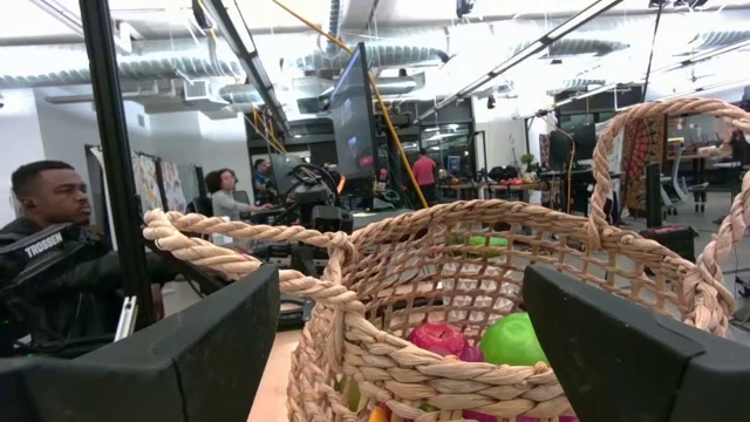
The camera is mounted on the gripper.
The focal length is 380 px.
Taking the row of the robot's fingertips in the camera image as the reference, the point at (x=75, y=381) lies below it.
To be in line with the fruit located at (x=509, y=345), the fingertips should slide 10cm right.
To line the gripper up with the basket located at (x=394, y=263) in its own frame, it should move 1cm right and 13cm down.
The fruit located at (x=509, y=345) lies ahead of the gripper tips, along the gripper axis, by 14cm.
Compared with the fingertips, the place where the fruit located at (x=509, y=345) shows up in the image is lower.
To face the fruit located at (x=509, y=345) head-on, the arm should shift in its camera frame down.
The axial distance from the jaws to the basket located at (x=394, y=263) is 26cm.
